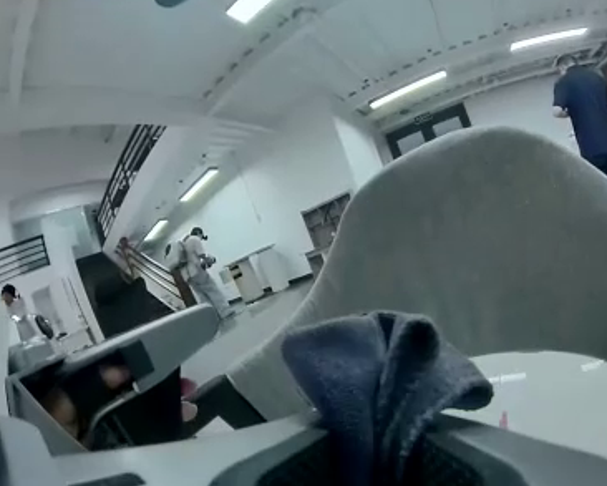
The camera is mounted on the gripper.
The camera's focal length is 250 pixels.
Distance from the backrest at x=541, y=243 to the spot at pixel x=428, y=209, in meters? About 0.131 meters, straight-line.
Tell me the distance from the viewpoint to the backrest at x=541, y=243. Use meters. Depth: 0.166 meters.
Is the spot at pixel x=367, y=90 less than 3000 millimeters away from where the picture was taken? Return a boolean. false
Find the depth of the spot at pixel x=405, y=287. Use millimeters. About 281 millimeters.
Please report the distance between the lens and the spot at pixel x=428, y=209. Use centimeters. That's 26.7 centimeters.
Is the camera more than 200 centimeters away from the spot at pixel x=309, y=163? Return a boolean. true
